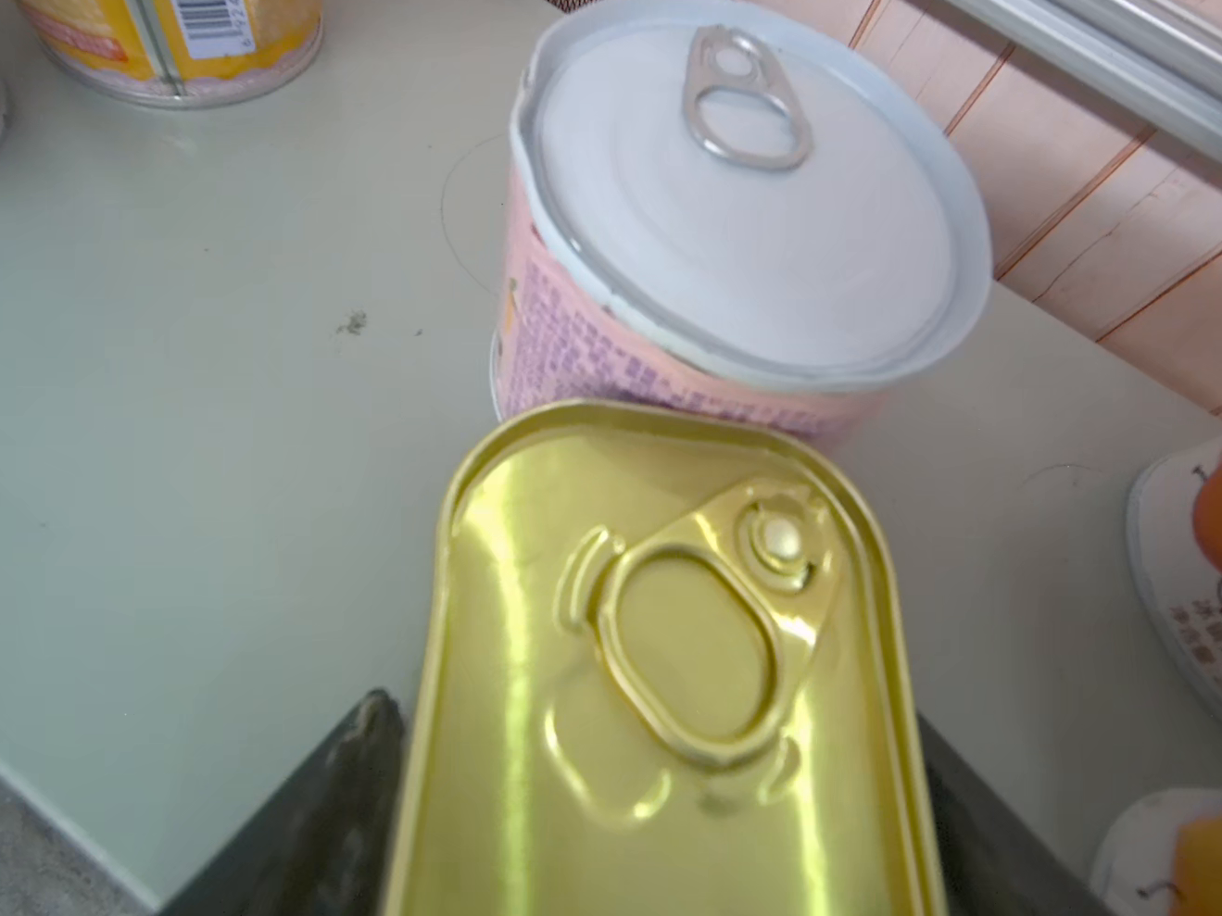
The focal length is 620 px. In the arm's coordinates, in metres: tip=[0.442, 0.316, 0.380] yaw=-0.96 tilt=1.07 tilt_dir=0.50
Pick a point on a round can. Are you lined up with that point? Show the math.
Round can: pixel (740, 210)
Where the gripper would land, going straight down: (600, 735)
Error right in the image ≈ 0.009 m
Error up in the image ≈ 0.056 m
Image right, in the arm's axes = (cos(yaw), sin(yaw)) = (cos(-0.96), sin(-0.96)) = (0.574, -0.819)
Image up, in the arm's axes = (-sin(yaw), cos(yaw)) = (0.819, 0.574)
Move = error right · image right + error up · image up = 0.009 · (0.574, -0.819) + 0.056 · (0.819, 0.574) = (0.051, 0.025) m
Goal = tip + move = (0.442, 0.316) + (0.051, 0.025) = (0.493, 0.341) m
Distance to move = √(0.051² + 0.025²) = 0.057 m
Lined up (within 0.02 m)? 0.057 ≥ 0.02, so no
